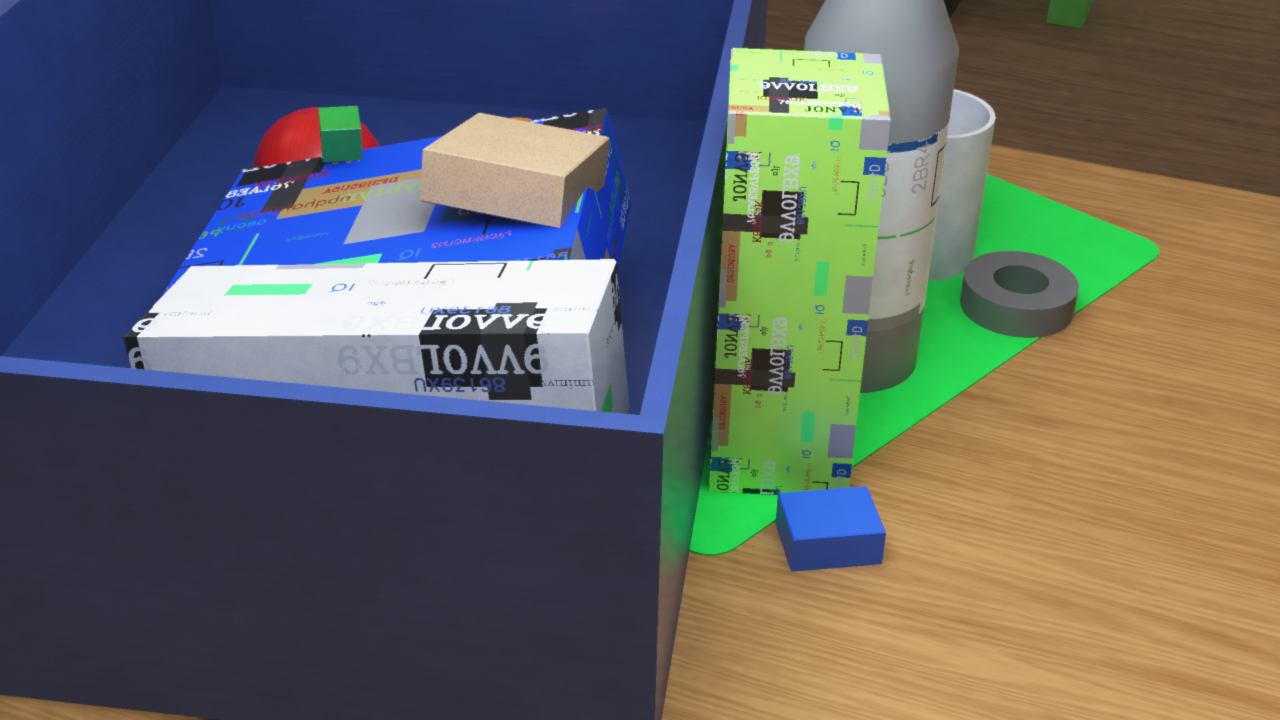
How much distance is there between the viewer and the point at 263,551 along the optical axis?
2.050 ft

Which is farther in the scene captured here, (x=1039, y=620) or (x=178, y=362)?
(x=1039, y=620)

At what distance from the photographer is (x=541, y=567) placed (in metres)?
0.610

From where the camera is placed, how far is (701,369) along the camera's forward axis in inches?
29.32

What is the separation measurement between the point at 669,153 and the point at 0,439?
0.587 metres

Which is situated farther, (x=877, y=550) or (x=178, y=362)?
(x=877, y=550)

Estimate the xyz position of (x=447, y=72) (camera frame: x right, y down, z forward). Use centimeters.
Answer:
(-13.6, -20.3, 115.6)

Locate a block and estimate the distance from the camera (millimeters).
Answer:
(830,528), 761 millimeters

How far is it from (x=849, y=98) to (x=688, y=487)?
185mm

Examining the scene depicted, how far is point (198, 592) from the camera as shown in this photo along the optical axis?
25.27 inches

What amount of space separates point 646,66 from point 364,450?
0.601m

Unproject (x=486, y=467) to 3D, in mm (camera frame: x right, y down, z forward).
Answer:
(-55, 39, 587)

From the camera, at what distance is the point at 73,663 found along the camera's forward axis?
67.5 centimetres

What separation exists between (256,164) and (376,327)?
0.352 metres

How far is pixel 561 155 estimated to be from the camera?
783 millimetres

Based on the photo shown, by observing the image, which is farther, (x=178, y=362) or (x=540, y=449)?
(x=178, y=362)

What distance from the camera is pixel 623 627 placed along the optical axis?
622 millimetres

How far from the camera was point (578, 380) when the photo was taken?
0.639 metres
